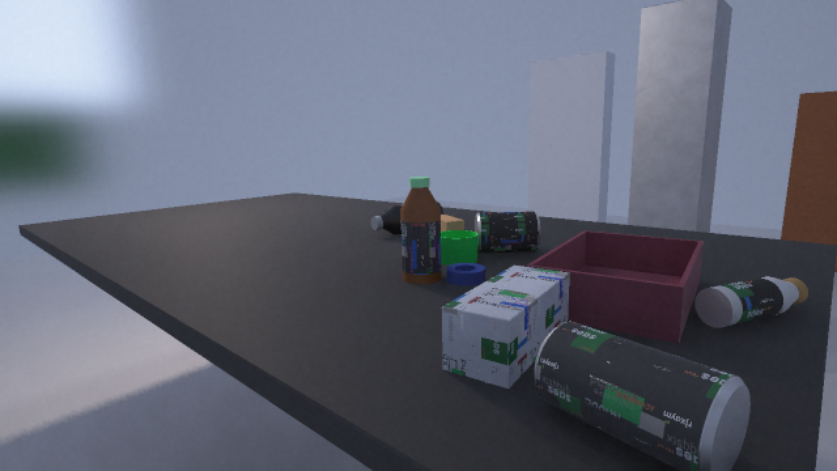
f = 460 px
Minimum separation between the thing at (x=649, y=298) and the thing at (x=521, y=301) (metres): 0.011
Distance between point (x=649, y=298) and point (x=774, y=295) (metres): 0.155
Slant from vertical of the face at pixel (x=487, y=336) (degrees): 0
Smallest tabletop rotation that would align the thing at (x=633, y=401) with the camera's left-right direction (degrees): 52
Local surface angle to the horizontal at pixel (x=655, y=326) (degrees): 90
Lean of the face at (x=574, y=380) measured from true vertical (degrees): 17
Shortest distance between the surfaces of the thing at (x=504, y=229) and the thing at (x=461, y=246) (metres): 0.010
